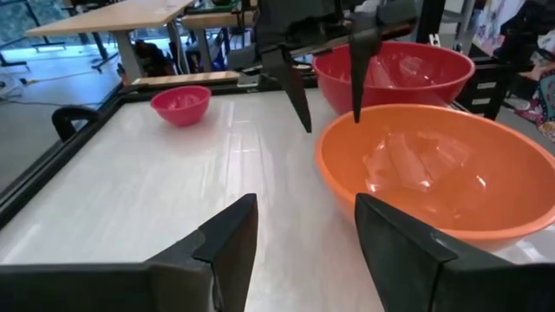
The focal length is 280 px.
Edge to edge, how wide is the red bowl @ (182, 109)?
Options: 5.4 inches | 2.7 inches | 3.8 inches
3.8 inches

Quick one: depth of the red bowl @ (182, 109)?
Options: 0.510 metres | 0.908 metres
0.510 metres

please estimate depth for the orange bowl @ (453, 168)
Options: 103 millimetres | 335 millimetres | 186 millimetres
335 millimetres

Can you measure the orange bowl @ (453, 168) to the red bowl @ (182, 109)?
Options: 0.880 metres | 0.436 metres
0.436 metres

